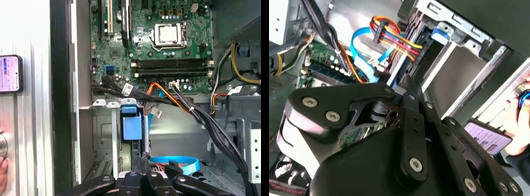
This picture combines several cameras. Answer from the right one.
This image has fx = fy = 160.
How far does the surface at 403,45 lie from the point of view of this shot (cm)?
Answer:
16.4 cm.
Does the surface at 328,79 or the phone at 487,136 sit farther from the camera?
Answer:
The phone at 487,136.
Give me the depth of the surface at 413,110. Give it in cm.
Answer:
10.0 cm.
